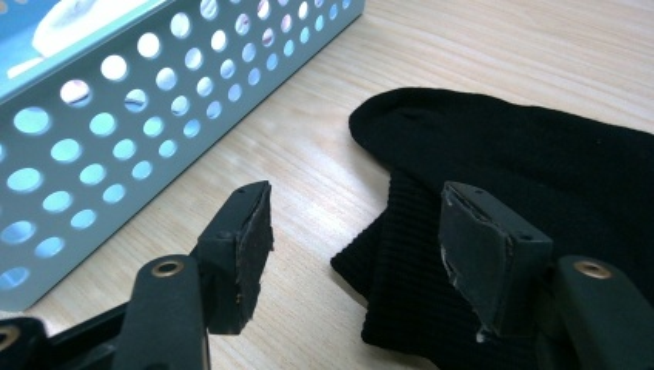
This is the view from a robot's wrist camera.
The spot at pixel (159, 239) or the spot at pixel (138, 327): which one is nearer the camera? Answer in a sentence. -> The spot at pixel (159, 239) and the spot at pixel (138, 327) differ in depth, and the closer of them is the spot at pixel (138, 327).
Now determine: the spot at pixel (619, 182) or the spot at pixel (522, 282), which is farther from the camera? Answer in a sentence. -> Looking at the spot at pixel (619, 182) and the spot at pixel (522, 282), the one further back is the spot at pixel (619, 182).
Estimate the camera's range to the spot at pixel (398, 293). Report lengths in m. Answer in a sentence. -> From where the picture was taken, the spot at pixel (398, 293) is about 0.11 m away.
Compare the depth of the spot at pixel (225, 23) and the spot at pixel (79, 54); which is closer to the camera? Answer in a sentence. -> Of the two, the spot at pixel (225, 23) and the spot at pixel (79, 54), the one nearest the camera is the spot at pixel (79, 54).
If I drew a straight line from the spot at pixel (619, 182) to the spot at pixel (138, 327), how long would it be? Report lengths in m. Answer in a sentence. -> The spot at pixel (619, 182) and the spot at pixel (138, 327) are 0.19 m apart.
What's the length of the vector from the spot at pixel (522, 282) to the spot at pixel (79, 54)? Report lengths in m. Answer in a sentence. -> Measured point to point, the spot at pixel (522, 282) and the spot at pixel (79, 54) are 0.14 m apart.
what's the real distance the spot at pixel (159, 239) to the spot at pixel (225, 23)
Report lengths in m. Answer in a sentence. -> The vector from the spot at pixel (159, 239) to the spot at pixel (225, 23) has a length of 0.10 m.
